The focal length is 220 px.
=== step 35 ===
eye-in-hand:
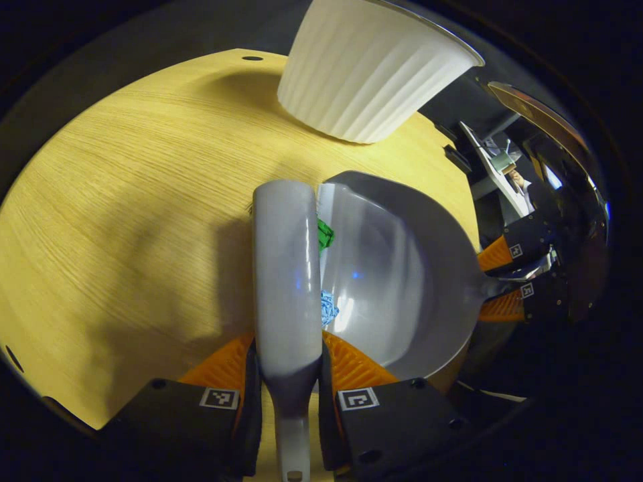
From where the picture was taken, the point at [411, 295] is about 20.0 cm away.
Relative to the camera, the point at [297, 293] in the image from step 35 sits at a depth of 9.3 cm.
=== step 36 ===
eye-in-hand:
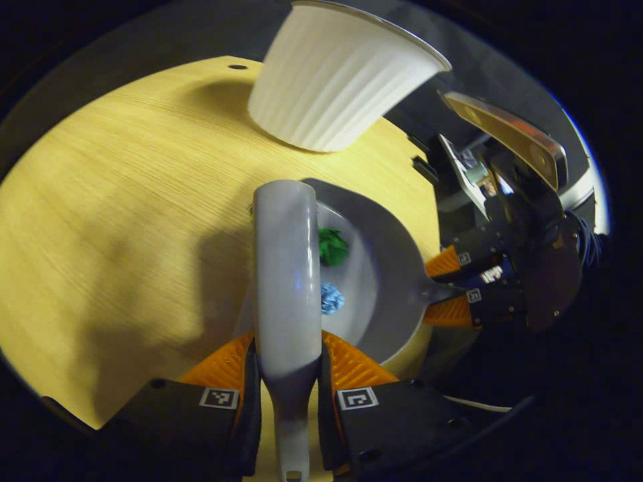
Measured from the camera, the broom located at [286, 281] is 9.6 cm away.
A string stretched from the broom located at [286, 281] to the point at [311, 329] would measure 3.0 cm.
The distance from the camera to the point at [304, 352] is 9.3 cm.
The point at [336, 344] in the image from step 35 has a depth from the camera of 10.9 cm.
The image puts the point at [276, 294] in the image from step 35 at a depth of 9.1 cm.
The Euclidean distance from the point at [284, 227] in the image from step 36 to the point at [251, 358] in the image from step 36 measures 7.8 cm.
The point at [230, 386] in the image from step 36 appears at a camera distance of 6.4 cm.
